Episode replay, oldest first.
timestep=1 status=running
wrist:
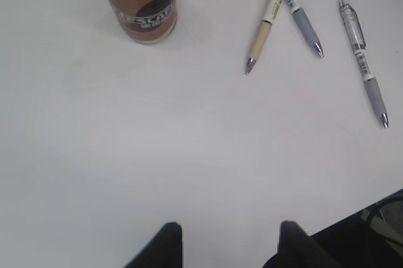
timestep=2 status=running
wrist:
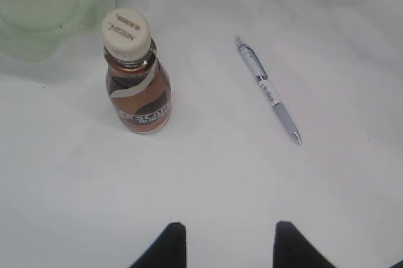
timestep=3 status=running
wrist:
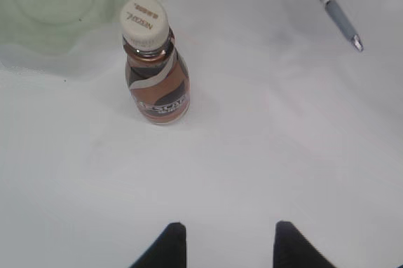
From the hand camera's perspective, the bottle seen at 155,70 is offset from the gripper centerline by thirty-eight millimetres up.
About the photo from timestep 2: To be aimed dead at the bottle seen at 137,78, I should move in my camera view up.
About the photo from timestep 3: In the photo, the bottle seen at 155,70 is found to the left of the gripper.
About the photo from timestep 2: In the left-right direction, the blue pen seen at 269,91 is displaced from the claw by fifty millimetres to the right.
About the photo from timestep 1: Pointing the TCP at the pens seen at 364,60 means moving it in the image up.
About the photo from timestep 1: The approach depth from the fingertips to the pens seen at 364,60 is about two hundred eighty-three millimetres.
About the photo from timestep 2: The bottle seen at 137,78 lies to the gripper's left.
